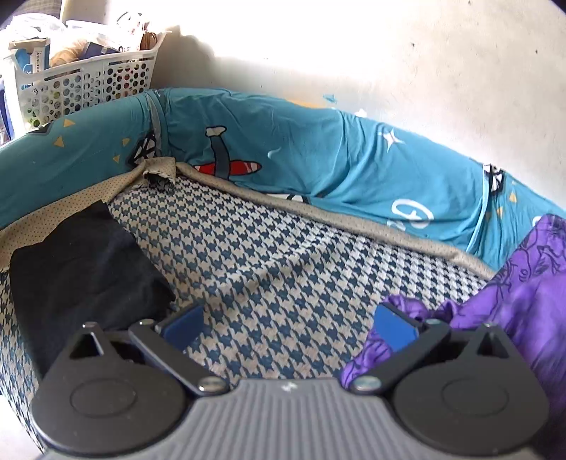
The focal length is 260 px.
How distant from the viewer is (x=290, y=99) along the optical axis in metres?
0.495

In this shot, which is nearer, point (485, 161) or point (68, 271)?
point (68, 271)

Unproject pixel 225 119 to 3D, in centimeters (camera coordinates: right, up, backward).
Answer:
(-12.6, 24.7, -47.2)

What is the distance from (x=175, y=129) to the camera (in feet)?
1.654

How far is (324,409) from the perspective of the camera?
0.051 m

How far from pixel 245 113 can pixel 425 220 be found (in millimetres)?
386

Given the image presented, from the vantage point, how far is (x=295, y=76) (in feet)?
1.527

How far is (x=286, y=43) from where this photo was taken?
1.408 ft

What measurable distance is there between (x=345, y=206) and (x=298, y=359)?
0.281 meters

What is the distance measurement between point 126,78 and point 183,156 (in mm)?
254

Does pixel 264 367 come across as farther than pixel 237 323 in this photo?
No

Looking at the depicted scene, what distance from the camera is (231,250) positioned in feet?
1.179

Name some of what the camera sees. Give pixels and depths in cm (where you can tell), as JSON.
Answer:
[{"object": "white basket", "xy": [88, 81]}, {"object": "folded black garment", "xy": [85, 269], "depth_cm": 24.0}, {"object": "houndstooth bed cover", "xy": [269, 254], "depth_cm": 36.4}]

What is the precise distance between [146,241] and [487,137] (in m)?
0.628

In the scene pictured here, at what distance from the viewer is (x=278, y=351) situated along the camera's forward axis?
260 mm

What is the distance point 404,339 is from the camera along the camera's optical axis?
10.0 cm

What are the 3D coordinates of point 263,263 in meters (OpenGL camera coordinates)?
(-0.034, -0.025, -0.343)
